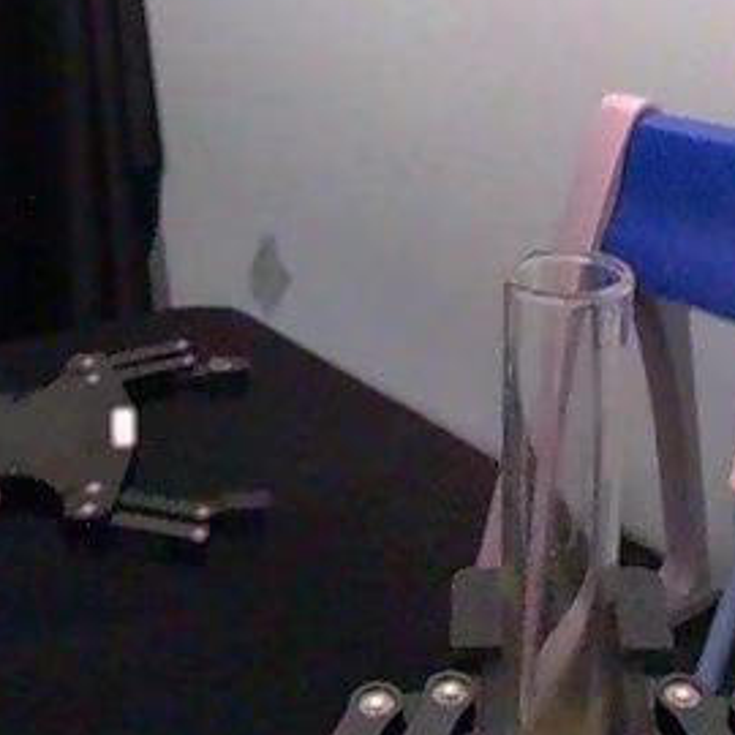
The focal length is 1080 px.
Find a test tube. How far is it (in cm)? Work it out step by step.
Position in the image: (559, 507)
Opposite edges: (503, 535), (615, 537)
Span in the image = sqrt((615 - 503)**2 + (537 - 535)**2) = 112 px
Physical span ~ 1.4 cm
Depth = focal length * physical span / span in the image = 1080 * 1.4 / 112 = 13.5 cm
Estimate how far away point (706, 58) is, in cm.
53.0
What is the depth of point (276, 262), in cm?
90.2
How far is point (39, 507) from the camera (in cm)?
41.5
